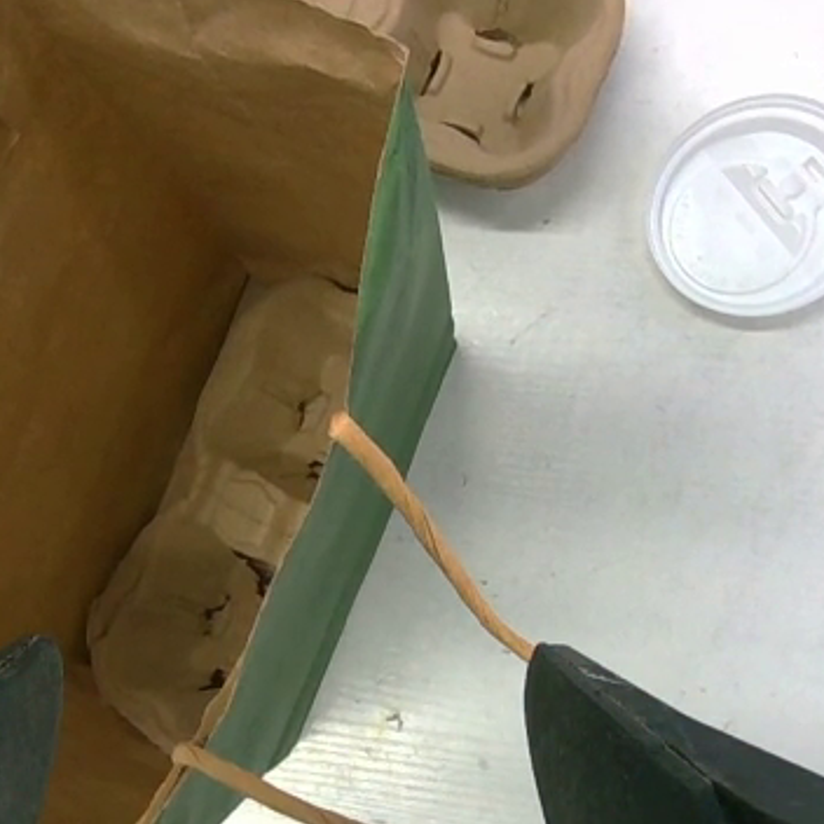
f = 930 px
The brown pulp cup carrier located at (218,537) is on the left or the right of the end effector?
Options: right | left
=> left
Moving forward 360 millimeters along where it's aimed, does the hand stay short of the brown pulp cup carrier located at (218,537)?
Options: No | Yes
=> No
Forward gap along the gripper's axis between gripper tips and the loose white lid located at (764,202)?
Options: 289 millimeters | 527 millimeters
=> 289 millimeters
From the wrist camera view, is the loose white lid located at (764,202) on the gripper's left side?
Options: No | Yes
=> No
